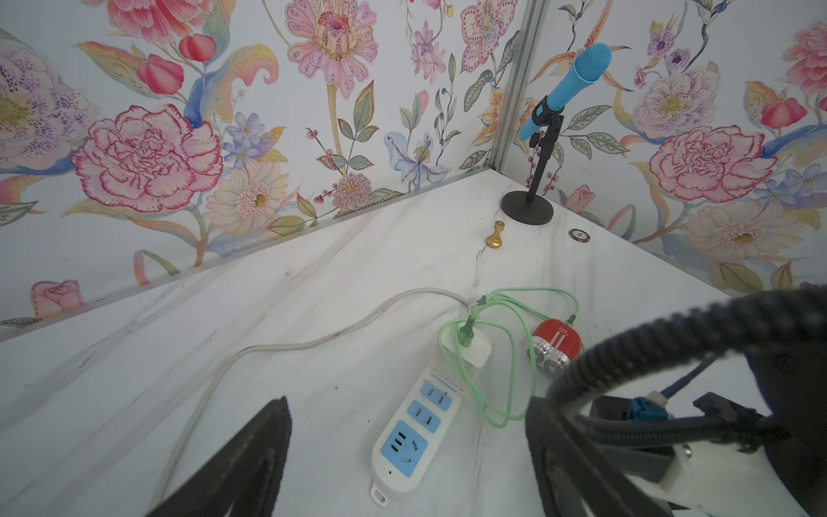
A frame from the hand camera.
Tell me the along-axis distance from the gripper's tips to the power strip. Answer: About 11 cm.
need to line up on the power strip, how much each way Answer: Right: 1 cm and down: 18 cm.
